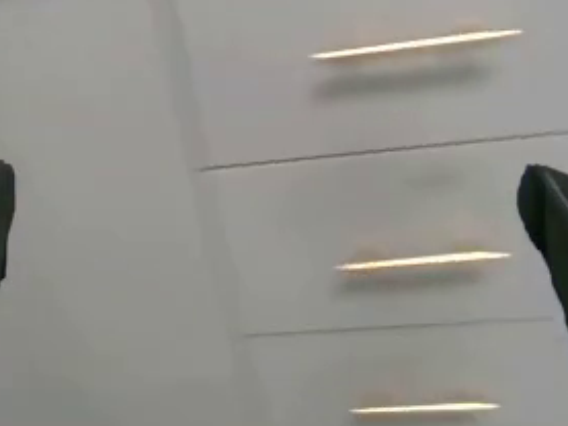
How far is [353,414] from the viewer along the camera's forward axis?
2.882 ft

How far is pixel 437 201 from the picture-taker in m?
0.695

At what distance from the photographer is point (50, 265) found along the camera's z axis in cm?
73.5

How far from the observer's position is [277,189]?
683mm

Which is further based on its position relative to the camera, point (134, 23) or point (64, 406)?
point (64, 406)

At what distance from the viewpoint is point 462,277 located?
2.468 ft

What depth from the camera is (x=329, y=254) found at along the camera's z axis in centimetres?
73.2

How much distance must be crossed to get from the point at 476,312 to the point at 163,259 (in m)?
0.358

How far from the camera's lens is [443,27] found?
1.934 ft

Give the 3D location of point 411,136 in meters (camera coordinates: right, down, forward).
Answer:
(0.119, -0.074, 0.652)

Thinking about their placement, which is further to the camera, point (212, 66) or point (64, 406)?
point (64, 406)

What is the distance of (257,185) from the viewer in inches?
26.79

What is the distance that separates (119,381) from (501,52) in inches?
23.14

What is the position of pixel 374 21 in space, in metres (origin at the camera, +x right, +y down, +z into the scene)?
(0.076, -0.166, 0.585)

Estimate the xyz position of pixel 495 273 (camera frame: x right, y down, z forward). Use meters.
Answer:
(0.225, 0.065, 0.750)

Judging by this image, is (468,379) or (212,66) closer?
(212,66)

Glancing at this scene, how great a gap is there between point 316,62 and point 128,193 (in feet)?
0.773

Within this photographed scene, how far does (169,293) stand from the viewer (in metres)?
0.759

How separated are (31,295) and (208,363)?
0.228 metres

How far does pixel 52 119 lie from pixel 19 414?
46.1cm

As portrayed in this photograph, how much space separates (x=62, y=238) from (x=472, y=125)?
43.7cm
